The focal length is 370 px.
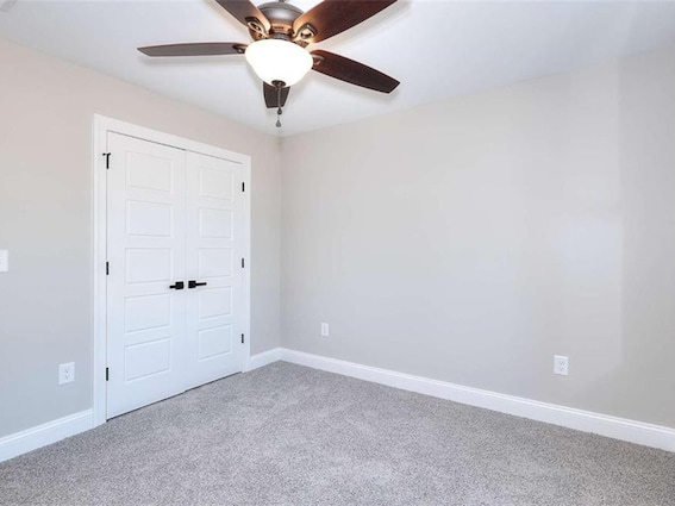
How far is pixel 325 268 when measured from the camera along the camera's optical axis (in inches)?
146

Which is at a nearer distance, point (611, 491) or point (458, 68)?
point (611, 491)

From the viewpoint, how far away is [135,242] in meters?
2.79

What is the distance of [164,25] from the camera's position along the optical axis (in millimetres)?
2038

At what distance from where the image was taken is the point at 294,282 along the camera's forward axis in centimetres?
394

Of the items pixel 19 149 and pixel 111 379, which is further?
pixel 111 379

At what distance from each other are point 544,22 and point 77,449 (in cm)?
359

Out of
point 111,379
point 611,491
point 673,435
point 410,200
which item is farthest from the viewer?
point 410,200

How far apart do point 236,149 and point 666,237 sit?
130 inches

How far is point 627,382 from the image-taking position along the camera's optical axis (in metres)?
2.31

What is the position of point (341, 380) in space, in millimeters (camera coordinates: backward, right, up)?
(-3398, 34, -1156)

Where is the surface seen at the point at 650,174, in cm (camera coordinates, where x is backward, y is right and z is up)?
(-223, 188, 47)

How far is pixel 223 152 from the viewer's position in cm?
340

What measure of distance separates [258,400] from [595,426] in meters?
2.34

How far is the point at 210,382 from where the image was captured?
3328 mm

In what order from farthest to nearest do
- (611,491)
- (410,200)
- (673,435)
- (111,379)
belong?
1. (410,200)
2. (111,379)
3. (673,435)
4. (611,491)

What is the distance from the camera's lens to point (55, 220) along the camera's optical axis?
2.40 m

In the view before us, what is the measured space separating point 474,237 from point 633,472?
5.41 feet

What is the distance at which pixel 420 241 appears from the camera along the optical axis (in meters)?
3.11

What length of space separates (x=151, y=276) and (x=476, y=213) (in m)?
2.54

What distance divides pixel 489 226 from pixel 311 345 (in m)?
2.07

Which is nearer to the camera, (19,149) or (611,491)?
(611,491)

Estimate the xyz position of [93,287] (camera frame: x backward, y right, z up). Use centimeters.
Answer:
(-258, -166, -24)
